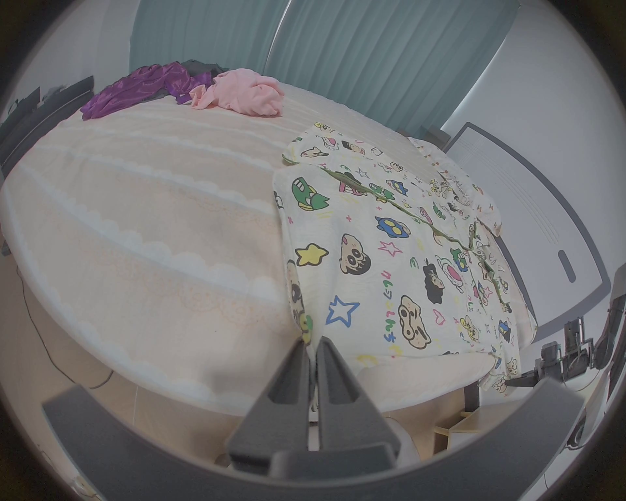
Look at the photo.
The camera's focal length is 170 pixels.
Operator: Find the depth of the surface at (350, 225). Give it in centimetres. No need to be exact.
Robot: 17 centimetres
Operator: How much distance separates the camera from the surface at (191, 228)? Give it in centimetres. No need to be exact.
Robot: 11 centimetres
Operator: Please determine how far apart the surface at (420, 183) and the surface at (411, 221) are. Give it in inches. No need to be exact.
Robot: 10 inches
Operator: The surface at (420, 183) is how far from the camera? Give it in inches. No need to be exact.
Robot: 15 inches
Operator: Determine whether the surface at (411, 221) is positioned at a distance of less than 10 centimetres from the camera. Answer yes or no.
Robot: no
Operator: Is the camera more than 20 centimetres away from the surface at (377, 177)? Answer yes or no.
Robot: yes
